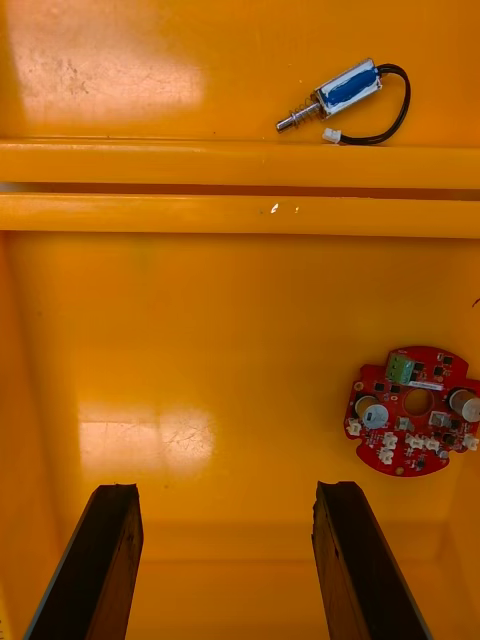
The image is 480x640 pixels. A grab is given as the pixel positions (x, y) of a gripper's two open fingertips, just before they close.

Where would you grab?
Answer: [[309, 66], [337, 137]]

